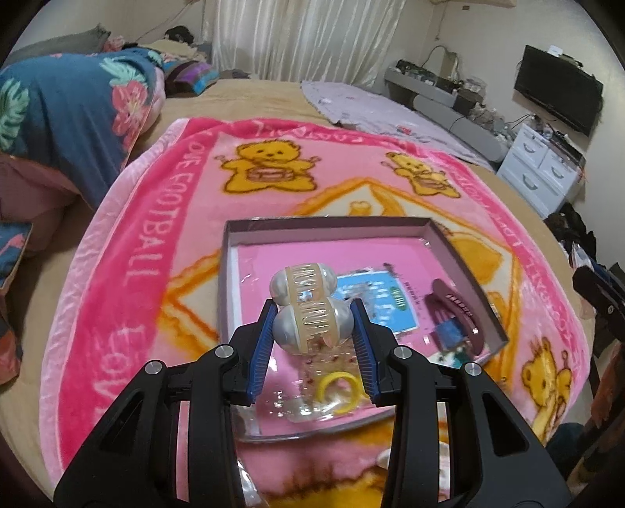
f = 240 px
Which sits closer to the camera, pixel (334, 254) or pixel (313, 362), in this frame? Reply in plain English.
pixel (313, 362)
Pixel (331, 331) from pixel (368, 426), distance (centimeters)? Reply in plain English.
Approximately 14.3 centimetres.
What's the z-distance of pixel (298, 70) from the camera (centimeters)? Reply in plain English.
Maybe 203.6 centimetres.
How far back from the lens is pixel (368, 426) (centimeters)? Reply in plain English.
Depth: 16.6 centimetres.
